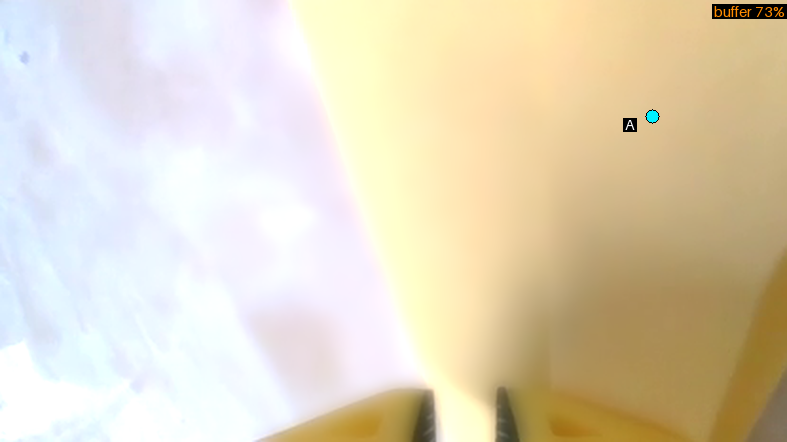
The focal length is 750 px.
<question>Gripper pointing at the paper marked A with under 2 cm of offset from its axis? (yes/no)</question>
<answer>No.</answer>
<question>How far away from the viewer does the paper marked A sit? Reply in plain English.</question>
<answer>From the viewpoint of this photo, the paper marked A is 8.1 cm away.</answer>
